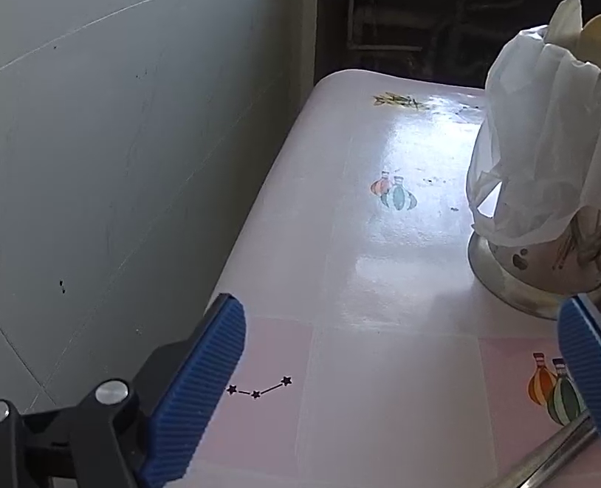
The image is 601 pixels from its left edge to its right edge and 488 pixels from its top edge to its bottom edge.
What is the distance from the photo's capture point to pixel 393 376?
0.24 m

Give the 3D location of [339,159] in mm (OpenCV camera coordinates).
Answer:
(36, -79, 424)

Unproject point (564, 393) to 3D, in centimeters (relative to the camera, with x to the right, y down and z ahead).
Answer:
(14.6, 9.2, 22.1)

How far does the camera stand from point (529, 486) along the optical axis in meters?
0.18

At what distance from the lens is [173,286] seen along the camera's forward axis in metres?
0.73

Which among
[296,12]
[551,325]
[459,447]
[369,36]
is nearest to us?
[459,447]

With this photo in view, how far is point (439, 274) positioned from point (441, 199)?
0.301ft

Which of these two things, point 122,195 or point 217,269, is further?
point 217,269

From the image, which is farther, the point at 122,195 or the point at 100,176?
the point at 122,195

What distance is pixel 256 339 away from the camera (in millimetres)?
267

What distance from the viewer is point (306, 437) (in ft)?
0.71

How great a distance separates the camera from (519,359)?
0.24 m

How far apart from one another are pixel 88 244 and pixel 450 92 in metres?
0.50

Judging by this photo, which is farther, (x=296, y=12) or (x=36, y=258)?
(x=296, y=12)

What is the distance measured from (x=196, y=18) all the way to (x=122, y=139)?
24.4cm

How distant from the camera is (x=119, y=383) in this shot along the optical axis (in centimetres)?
8.3

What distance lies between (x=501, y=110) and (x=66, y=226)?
0.44 metres

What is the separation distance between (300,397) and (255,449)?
3.9cm

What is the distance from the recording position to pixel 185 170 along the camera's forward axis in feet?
2.35

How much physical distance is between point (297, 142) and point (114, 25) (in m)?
0.26

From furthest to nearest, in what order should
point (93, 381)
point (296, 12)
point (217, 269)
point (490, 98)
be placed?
point (296, 12) → point (217, 269) → point (93, 381) → point (490, 98)

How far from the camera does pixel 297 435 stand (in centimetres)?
21.8

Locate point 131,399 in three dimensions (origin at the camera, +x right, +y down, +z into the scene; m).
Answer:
(-0.033, 0.030, 0.079)
